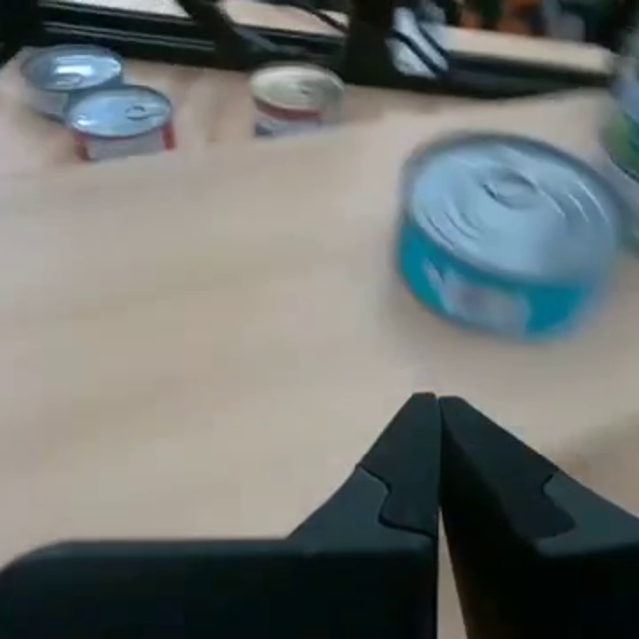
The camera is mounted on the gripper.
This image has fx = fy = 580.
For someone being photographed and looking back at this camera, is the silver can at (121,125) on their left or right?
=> Right
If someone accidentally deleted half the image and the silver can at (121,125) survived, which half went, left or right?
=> Right
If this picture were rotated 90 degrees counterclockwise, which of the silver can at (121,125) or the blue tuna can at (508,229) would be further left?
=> The silver can
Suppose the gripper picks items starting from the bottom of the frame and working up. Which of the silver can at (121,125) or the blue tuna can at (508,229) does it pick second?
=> The silver can
